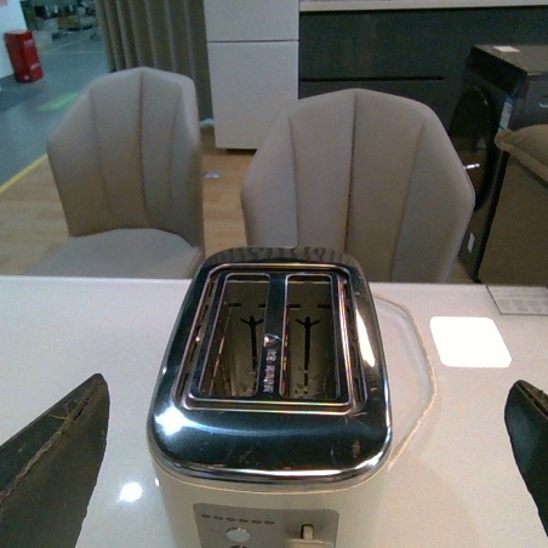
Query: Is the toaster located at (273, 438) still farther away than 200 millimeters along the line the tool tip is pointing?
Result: No
